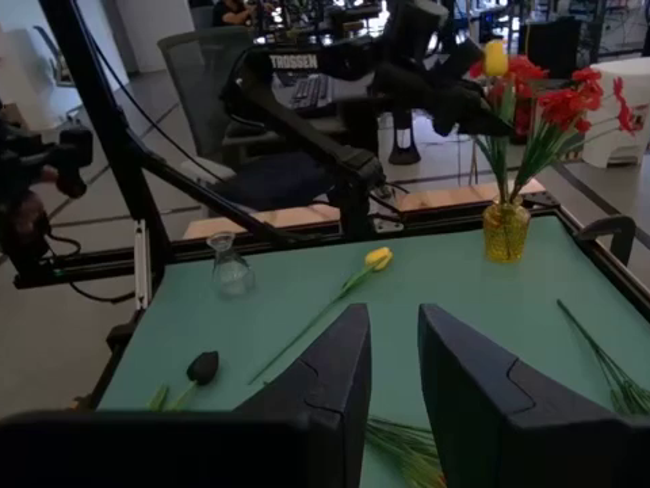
If you measured from the camera, would point [19, 31] or point [531, 194] be closer? Format: JSON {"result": "point [531, 194]"}
How far is point [19, 31] away from point [531, 194]? I need it in cm. Format: JSON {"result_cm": 591.3}
Checking: how far is point [136, 222] from my camera right now? I need it in cm. Format: JSON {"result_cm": 78.0}
closest to cam between point [248, 326] and point [616, 187]? Format: JSON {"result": "point [248, 326]"}
distance from camera to point [517, 323]? I need it in cm. Format: JSON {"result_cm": 58.1}
Could you estimate how far point [23, 332] is from the camera? I need it in cm. Format: JSON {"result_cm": 217.3}
If you measured straight from point [248, 326] to point [23, 332] with a ruler, what would you get? I need it in cm. Format: JSON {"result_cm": 202.9}
